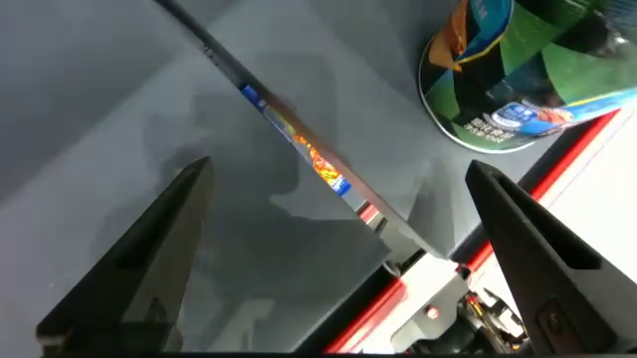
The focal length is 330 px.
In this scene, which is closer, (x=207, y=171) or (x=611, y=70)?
(x=611, y=70)

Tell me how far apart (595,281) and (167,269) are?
0.10 metres

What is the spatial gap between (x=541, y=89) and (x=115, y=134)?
16.6 centimetres

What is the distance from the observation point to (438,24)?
0.512ft

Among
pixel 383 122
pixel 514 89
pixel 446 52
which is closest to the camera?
pixel 514 89

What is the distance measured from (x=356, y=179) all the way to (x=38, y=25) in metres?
0.17

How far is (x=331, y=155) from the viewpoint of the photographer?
0.481 feet

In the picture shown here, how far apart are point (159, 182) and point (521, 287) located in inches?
5.56

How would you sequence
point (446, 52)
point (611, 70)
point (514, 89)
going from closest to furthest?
1. point (611, 70)
2. point (514, 89)
3. point (446, 52)

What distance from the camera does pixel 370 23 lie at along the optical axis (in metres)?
0.15

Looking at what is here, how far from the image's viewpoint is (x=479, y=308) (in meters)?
0.68

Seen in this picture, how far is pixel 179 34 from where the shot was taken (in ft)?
0.51

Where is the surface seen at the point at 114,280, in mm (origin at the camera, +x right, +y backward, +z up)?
(-46, -73, -21)

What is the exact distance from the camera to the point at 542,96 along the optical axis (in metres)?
0.10

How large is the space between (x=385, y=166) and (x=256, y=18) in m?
0.09

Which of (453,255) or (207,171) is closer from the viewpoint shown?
(207,171)

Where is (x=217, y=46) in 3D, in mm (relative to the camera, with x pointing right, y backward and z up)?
(-47, -151, 65)

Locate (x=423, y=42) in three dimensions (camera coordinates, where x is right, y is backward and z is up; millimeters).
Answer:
(50, -154, 68)

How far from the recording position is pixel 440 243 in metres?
0.14

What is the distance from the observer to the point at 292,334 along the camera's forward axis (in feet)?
0.44

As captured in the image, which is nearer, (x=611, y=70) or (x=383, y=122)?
(x=611, y=70)

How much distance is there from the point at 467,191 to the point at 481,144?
0.02 meters

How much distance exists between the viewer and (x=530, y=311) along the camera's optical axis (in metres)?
0.09
